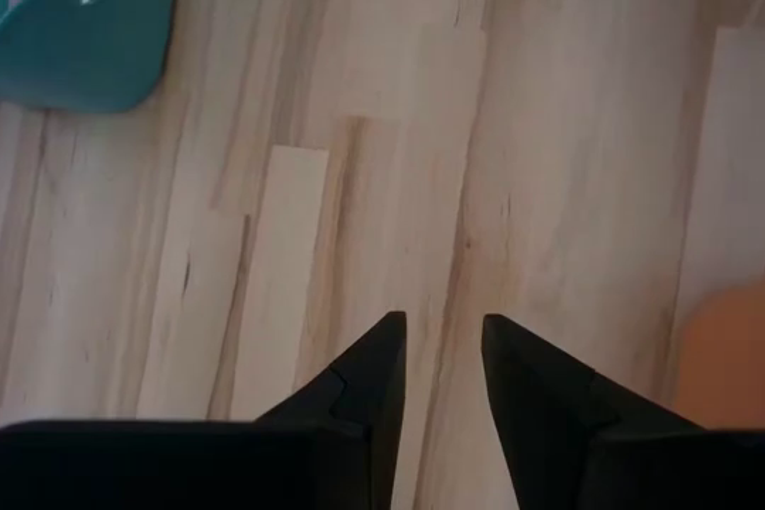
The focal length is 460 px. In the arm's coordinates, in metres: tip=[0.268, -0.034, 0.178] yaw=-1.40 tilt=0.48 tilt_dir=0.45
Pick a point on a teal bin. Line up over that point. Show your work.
Teal bin: at (50, 54)
Where the gripper would land: (470, 323)
Gap right in the image ~ -0.219 m
Gap up in the image ~ 0.144 m
Image right, in the arm's axes = (cos(yaw), sin(yaw)) = (cos(-1.40), sin(-1.40)) = (0.170, -0.985)
Image up, in the arm's axes = (-sin(yaw), cos(yaw)) = (0.985, 0.170)
Move = gap right * image right + gap up * image up = -0.219 * (0.170, -0.985) + 0.144 * (0.985, 0.170) = (0.105, 0.240) m
Goal = tip + move = (0.268, -0.034) + (0.105, 0.240) = (0.373, 0.206) m
Distance to move = sqrt(0.105**2 + 0.240**2) = 0.262 m
Lined up to begin with (within 0.02 m)? 0.262 >= 0.02, so no
